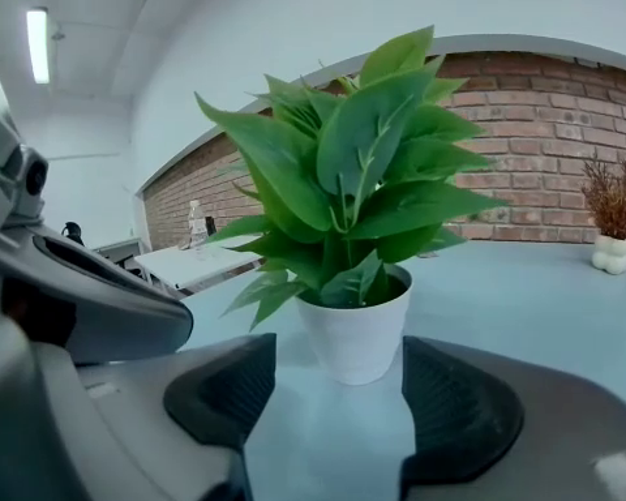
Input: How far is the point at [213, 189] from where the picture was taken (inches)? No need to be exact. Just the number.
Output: 51
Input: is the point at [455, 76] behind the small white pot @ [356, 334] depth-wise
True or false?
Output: True.
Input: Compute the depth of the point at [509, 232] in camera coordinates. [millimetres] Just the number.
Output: 463
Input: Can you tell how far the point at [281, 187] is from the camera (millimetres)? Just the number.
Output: 93
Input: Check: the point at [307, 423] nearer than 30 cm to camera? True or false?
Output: True.
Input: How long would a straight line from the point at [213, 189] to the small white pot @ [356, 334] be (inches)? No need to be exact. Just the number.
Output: 57
